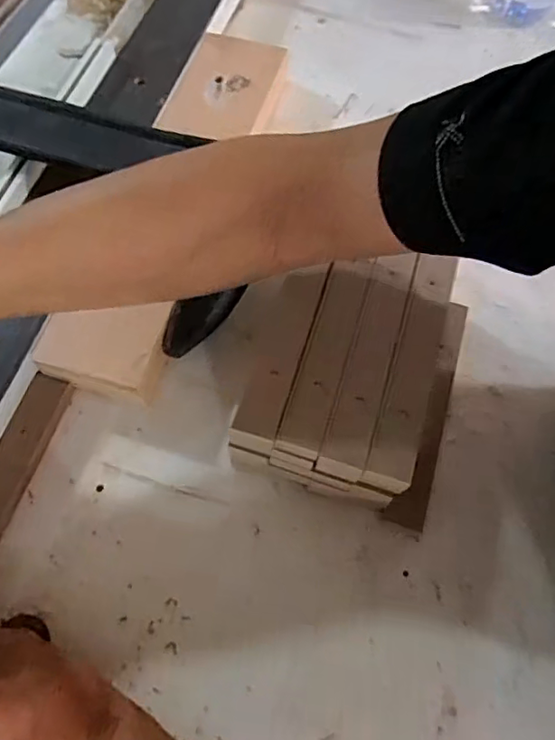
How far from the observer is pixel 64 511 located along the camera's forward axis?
1.292ft

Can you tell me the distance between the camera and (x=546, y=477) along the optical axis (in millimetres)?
399

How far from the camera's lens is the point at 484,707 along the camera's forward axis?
358 mm

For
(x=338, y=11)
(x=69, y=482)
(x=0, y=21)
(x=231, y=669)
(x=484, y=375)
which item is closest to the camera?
(x=231, y=669)

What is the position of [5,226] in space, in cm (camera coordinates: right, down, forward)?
(-14.8, -7.9, 31.2)

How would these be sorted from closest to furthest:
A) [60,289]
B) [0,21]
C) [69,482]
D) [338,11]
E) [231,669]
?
[60,289]
[231,669]
[69,482]
[338,11]
[0,21]

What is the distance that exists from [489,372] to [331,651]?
230 mm

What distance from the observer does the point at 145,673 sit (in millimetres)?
358

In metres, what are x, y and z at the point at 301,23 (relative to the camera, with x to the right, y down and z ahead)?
(0.027, -0.386, 0.615)

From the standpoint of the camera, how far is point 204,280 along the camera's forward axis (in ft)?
1.074

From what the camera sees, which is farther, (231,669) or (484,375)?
(484,375)

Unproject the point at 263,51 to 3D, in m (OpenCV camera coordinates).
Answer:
(-0.013, -0.313, 0.545)

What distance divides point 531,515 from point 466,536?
4.5cm

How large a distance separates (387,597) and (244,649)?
3.69 inches

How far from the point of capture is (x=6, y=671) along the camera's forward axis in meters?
0.301

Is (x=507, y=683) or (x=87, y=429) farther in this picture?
(x=87, y=429)

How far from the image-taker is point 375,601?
37.6cm

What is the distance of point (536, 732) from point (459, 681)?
4.9 cm

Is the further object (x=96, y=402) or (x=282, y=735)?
(x=96, y=402)

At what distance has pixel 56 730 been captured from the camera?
0.965ft

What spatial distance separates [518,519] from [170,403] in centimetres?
25.2

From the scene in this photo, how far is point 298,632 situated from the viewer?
0.369m

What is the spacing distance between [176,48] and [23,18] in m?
0.646
